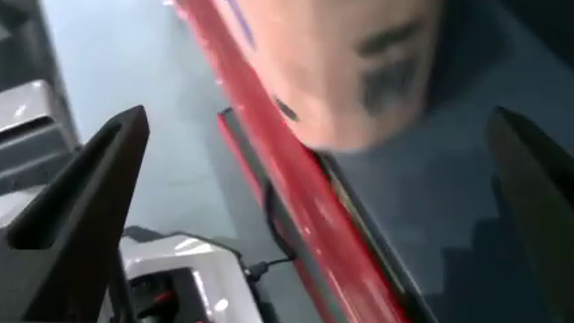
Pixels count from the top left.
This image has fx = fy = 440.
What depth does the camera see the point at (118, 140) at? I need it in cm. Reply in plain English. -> The depth is 10.6cm.
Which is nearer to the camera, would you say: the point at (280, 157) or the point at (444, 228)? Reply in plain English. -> That's the point at (444, 228).
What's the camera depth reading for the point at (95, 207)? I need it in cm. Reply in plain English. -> Maybe 9.1cm.
